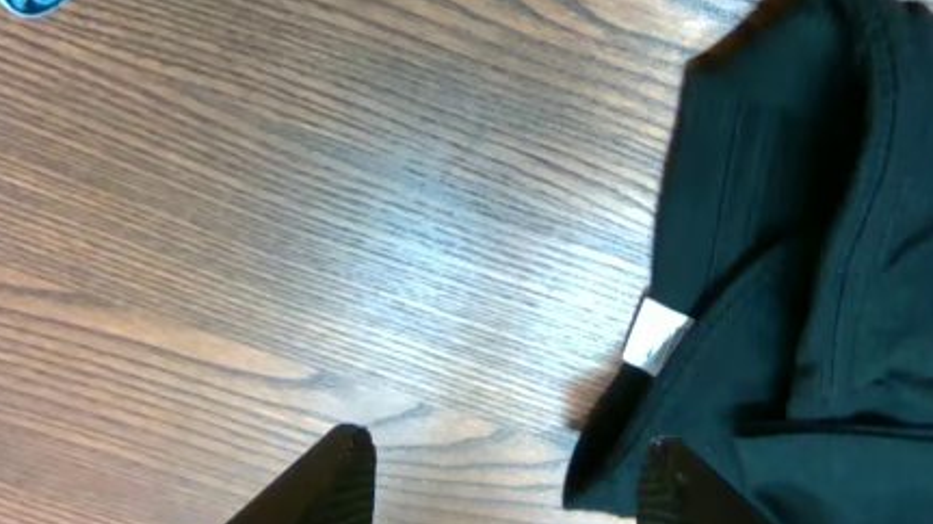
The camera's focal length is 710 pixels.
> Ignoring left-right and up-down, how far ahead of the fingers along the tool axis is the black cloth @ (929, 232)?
10.4 centimeters
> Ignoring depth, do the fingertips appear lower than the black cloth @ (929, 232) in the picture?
yep
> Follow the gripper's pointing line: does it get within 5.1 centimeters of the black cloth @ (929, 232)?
nope
